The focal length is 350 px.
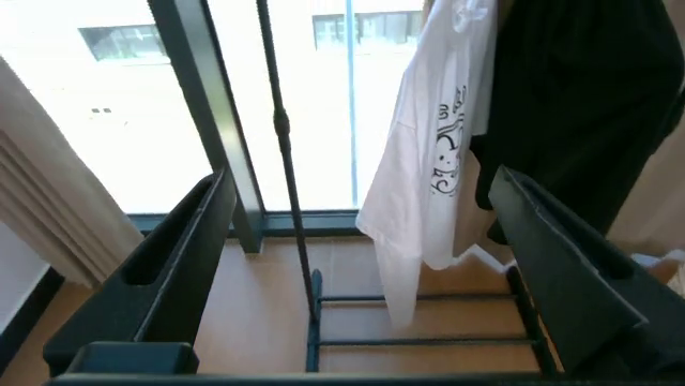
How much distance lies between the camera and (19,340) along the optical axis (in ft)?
4.564

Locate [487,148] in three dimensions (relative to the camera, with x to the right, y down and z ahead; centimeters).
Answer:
(34.0, -9.9, 78.7)

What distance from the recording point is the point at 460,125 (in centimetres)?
64.7

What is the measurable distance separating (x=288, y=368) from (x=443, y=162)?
90.2 centimetres

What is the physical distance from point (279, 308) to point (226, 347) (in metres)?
0.234

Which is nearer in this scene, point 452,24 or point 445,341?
point 452,24

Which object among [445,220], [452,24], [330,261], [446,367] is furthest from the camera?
[330,261]

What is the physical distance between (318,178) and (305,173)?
2.42 inches

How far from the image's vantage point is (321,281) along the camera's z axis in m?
1.426

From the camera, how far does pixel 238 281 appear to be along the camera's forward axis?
144.8 centimetres

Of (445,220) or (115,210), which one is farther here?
(115,210)

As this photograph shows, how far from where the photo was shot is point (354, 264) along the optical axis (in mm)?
1479

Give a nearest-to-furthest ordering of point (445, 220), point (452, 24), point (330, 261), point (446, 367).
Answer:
point (452, 24), point (445, 220), point (446, 367), point (330, 261)

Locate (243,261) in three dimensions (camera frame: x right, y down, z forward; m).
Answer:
(-0.412, 0.302, 1.524)

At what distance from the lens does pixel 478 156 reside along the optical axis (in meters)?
0.842

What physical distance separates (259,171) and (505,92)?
101.7 cm

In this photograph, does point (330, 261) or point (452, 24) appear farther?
point (330, 261)

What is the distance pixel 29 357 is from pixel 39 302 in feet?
0.731

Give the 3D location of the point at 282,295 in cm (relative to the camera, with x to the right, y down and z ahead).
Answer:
(-22.3, 41.5, 139.9)

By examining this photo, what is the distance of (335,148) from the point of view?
1.346 m

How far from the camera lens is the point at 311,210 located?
158.5 centimetres

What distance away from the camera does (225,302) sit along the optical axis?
137.7cm

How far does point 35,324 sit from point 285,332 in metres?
1.094
